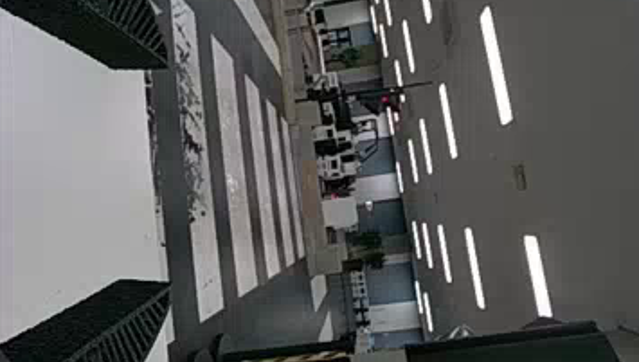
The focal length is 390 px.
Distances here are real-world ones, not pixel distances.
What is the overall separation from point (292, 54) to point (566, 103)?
5.427 meters

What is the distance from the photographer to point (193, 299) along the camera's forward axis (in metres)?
2.378

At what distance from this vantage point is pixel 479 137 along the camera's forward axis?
5.083 metres

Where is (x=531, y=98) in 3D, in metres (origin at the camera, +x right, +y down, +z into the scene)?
(1.893, -0.739, 3.470)

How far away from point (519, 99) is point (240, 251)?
2.955 m

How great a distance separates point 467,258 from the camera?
21.794 feet

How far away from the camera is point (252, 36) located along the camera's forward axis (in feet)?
16.273

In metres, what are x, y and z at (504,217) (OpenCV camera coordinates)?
(2.172, 0.422, 4.597)

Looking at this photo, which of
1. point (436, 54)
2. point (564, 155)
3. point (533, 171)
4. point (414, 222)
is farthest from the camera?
point (414, 222)

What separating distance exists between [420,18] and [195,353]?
7.302 metres

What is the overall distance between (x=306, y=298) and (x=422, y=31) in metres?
5.426

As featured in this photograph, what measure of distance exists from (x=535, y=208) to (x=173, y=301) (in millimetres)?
3311

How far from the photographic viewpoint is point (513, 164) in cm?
404.5

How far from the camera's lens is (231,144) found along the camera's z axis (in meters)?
3.513

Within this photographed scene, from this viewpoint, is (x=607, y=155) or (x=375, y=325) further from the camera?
(x=375, y=325)

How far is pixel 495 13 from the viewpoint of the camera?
398.7 cm

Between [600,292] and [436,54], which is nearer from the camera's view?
[600,292]

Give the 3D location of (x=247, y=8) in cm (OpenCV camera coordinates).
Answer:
(-91.5, -219.9, 490.2)

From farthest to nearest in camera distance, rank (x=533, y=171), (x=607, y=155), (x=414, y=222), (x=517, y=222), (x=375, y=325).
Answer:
(x=375, y=325) → (x=414, y=222) → (x=517, y=222) → (x=533, y=171) → (x=607, y=155)

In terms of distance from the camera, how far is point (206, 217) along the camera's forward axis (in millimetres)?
2748

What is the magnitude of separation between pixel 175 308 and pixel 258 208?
1971mm

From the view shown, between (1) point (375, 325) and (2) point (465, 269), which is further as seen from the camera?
(1) point (375, 325)

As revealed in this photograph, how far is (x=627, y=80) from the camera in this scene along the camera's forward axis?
7.384ft
